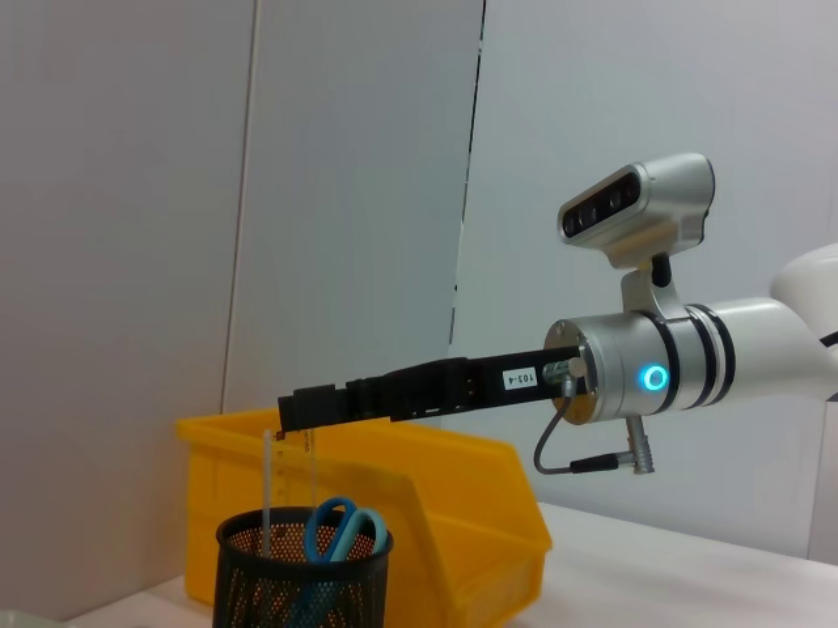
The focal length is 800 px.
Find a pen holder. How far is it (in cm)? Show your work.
Position in the image: (280, 589)
Endpoints: (218, 567), (386, 567)
Size in the image = 386 - 218 = 168 px
Physical size ≈ 7.5 cm
Depth = focal length × physical size / size in the image = 800 × 7.5 / 168 = 35.7 cm
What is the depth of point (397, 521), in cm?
44.3
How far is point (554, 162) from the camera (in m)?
0.890
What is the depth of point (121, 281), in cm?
50.0
